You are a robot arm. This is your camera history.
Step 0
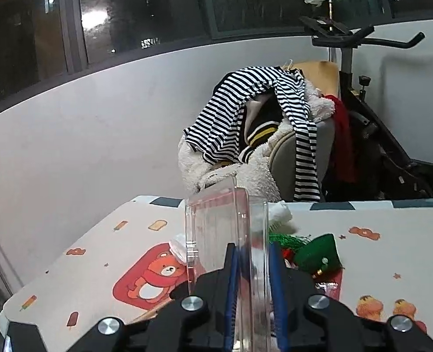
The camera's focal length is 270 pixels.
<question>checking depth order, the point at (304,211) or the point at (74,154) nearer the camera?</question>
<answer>Should be the point at (304,211).</answer>
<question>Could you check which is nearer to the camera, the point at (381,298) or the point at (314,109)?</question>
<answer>Should be the point at (381,298).</answer>
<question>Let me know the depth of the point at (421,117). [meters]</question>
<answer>About 0.956 m from the camera.</answer>
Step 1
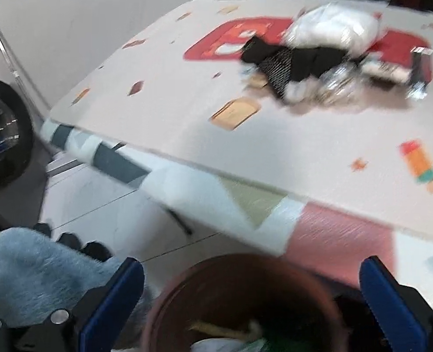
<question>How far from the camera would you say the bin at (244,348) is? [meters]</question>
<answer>Estimated at 0.382 m.</answer>
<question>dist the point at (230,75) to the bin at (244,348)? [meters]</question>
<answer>I get 0.419 m.</answer>
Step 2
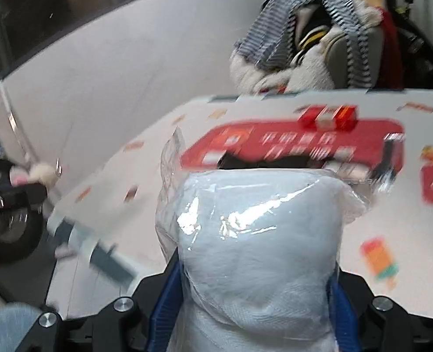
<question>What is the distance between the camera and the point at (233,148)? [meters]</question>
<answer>It's about 0.466 m away.</answer>
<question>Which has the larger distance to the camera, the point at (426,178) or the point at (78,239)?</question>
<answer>The point at (78,239) is further.</answer>
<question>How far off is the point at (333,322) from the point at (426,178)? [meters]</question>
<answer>About 0.257 m apart.</answer>
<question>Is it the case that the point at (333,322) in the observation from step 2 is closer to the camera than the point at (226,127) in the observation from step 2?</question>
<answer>yes</answer>
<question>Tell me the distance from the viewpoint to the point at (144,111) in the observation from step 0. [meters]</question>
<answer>Roughly 1.185 m from the viewpoint.</answer>
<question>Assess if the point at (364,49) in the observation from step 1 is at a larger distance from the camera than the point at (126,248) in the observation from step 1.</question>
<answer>no</answer>
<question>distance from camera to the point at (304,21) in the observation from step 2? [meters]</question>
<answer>0.789 m, roughly.</answer>
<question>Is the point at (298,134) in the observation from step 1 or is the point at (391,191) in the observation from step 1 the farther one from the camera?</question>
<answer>I think the point at (298,134) in the observation from step 1.</answer>
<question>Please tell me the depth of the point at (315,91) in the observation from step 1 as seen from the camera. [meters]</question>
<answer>The point at (315,91) in the observation from step 1 sits about 0.241 m away.</answer>
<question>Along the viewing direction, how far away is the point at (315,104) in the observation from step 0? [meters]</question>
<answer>About 0.833 m.</answer>
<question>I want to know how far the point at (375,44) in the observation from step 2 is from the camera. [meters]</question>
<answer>Roughly 0.709 m.</answer>
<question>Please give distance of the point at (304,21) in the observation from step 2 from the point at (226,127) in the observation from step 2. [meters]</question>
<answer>I get 0.560 m.</answer>
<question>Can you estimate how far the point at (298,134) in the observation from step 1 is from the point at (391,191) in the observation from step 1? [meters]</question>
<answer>It's about 0.098 m.</answer>
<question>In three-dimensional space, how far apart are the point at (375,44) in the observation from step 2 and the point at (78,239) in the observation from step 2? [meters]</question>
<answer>Best guess: 0.981 m.</answer>
